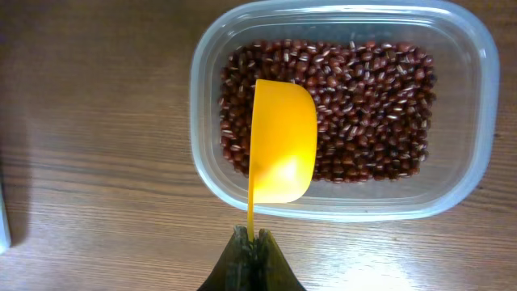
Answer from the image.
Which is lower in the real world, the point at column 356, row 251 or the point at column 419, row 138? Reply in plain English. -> The point at column 356, row 251 is lower.
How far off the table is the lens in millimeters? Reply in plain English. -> The camera is at 219 mm.
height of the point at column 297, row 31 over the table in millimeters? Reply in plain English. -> It's 58 mm up.
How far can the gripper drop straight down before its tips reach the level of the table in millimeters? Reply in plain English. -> The drop is 128 mm.
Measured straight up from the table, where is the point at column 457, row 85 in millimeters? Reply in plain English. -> Its height is 61 mm.
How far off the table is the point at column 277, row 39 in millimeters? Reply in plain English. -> Its height is 52 mm.
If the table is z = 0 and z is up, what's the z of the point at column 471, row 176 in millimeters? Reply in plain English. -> Its height is 76 mm.
